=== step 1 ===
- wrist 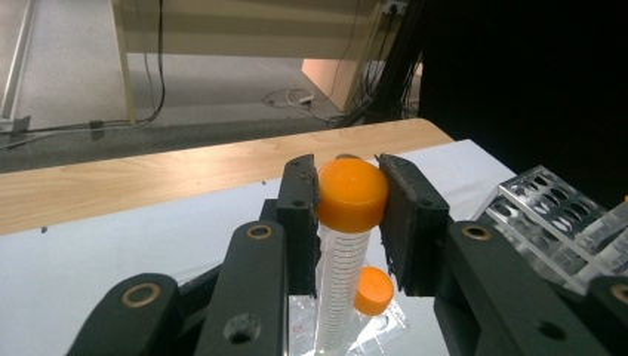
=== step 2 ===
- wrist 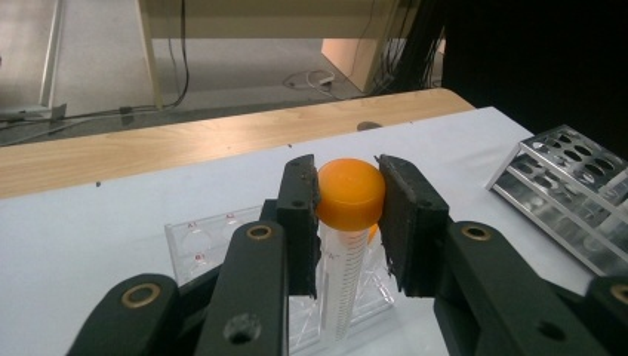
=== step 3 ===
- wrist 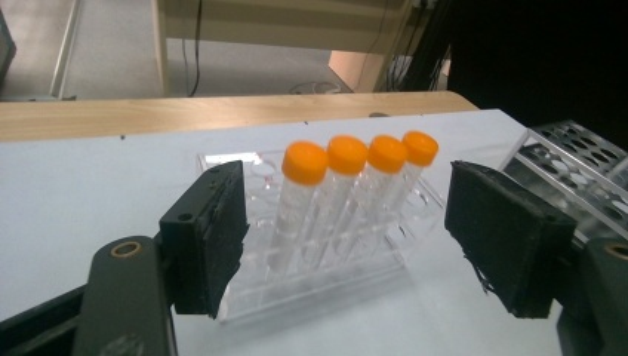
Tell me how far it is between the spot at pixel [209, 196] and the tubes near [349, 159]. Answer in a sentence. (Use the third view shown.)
The distance of the spot at pixel [209, 196] from the tubes near [349, 159] is about 9.0 centimeters.
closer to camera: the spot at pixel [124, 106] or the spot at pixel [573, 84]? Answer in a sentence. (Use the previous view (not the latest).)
The nearer to the camera, of the spot at pixel [124, 106] and the spot at pixel [573, 84], is the spot at pixel [573, 84].
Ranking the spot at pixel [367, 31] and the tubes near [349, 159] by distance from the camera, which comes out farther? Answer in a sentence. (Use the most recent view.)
Of the pair the spot at pixel [367, 31] and the tubes near [349, 159], the one farther out is the spot at pixel [367, 31].
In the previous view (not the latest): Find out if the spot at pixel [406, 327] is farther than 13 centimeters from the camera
yes
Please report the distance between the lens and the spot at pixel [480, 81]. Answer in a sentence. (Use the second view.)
From where the picture was taken, the spot at pixel [480, 81] is about 125.8 centimeters away.
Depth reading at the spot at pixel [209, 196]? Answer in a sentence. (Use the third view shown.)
From the lens, the spot at pixel [209, 196] is about 7.7 centimeters away.
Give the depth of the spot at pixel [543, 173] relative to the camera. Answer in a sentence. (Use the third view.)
The estimated depth of the spot at pixel [543, 173] from the camera is 35.3 centimeters.
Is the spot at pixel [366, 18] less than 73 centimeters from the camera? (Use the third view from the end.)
no
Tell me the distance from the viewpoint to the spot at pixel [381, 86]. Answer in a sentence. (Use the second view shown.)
Measured from the camera, the spot at pixel [381, 86] is 158.4 centimeters away.
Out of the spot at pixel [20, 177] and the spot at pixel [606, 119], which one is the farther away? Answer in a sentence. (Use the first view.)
Of the spot at pixel [20, 177] and the spot at pixel [606, 119], the one with the larger depth is the spot at pixel [606, 119].
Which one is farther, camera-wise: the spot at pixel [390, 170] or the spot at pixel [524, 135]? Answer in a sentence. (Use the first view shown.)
Comparing how far the spot at pixel [390, 170] and the spot at pixel [524, 135] are from the camera, the farther is the spot at pixel [524, 135].
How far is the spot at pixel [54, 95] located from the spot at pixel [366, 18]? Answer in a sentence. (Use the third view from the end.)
From the spot at pixel [54, 95] to the spot at pixel [366, 18] it is 152.6 centimeters.
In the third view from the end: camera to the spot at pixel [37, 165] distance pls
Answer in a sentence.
The distance between the camera and the spot at pixel [37, 165] comes out to 115.3 centimeters.
